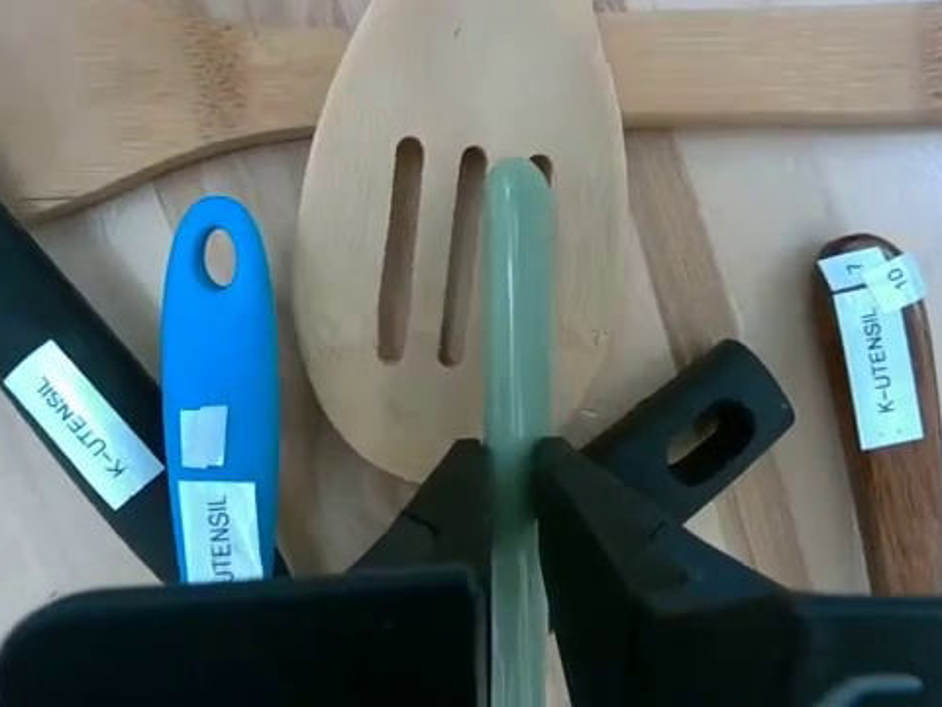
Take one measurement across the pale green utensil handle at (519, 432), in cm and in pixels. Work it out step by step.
True size ≈ 1.1 cm
Opposite edges: (483, 432), (550, 432)
Size in pixels = 550 - 483 = 67 px
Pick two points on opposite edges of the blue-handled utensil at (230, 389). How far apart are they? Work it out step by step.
True size ≈ 1.7 cm
Opposite edges: (161, 389), (279, 389)
Size in pixels = 279 - 161 = 118 px
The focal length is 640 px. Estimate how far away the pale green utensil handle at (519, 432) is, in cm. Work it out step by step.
Depth = focal length · true size / size in pixels = 640 · 1.1 / 67 = 10.5 cm
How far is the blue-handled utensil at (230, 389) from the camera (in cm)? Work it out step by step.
Depth = focal length · true size / size in pixels = 640 · 1.7 / 118 = 9.2 cm
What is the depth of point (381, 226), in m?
0.107
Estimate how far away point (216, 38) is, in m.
0.113
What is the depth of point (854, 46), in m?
0.118
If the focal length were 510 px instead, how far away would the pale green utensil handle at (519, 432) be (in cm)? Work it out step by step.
Depth = focal length · true size / size in pixels = 510 · 1.1 / 67 = 8.4 cm
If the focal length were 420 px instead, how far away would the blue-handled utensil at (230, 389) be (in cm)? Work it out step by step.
Depth = focal length · true size / size in pixels = 420 · 1.7 / 118 = 6.1 cm
